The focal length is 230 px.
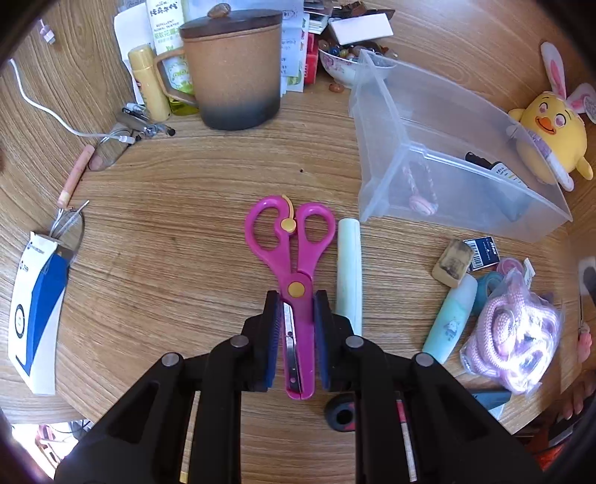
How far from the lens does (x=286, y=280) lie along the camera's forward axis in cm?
12.6

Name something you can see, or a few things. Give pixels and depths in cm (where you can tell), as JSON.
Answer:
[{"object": "cluttered wooden desk", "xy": [186, 209], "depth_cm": 16.2}, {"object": "lidded brown mug", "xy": [231, 67], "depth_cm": 13.7}, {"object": "eraser", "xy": [453, 263], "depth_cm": 13.9}, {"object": "black bottle", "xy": [484, 164], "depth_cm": 18.0}, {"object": "pink-and-white cord", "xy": [421, 190]}, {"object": "bagged pink rope", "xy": [510, 335]}]

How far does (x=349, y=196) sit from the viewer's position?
17.5cm

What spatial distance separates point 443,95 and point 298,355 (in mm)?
292

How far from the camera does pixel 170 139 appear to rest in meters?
0.20

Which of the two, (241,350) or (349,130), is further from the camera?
(349,130)

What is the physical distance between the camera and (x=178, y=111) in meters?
0.21

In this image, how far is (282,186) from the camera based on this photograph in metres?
0.17

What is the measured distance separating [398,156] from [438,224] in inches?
3.97

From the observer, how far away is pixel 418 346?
12.6cm

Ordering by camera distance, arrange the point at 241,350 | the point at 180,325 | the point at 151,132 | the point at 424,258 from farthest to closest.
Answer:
the point at 151,132 → the point at 424,258 → the point at 180,325 → the point at 241,350

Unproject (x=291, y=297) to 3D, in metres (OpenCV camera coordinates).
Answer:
(-0.003, 0.031, 0.119)

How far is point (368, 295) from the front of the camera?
0.14 meters

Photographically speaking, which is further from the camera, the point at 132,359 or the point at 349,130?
the point at 349,130

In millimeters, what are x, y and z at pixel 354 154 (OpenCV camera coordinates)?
(52, -79, 197)

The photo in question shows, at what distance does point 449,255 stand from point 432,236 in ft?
0.08

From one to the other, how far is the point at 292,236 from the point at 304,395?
0.332ft

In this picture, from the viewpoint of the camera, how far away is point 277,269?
0.450ft
